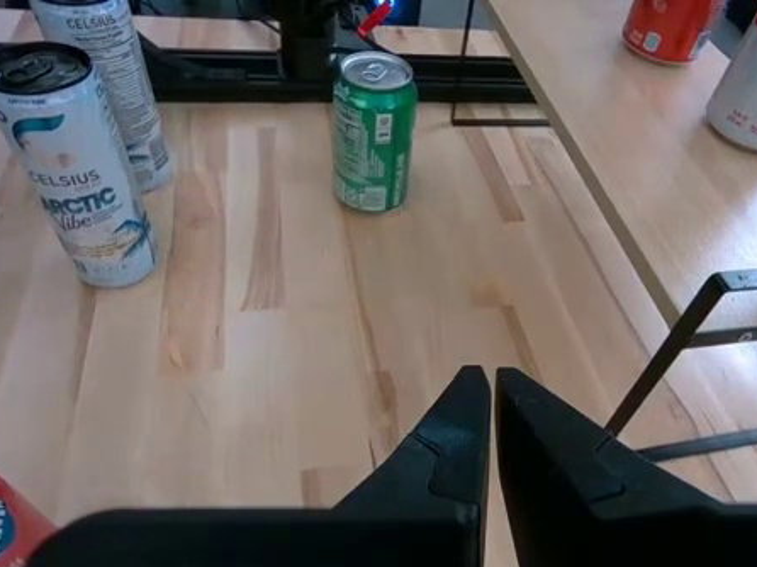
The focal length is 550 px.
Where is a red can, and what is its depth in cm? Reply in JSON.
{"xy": [666, 28], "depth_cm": 42.9}
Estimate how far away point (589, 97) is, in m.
0.390
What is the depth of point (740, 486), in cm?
37.1
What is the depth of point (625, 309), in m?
0.462
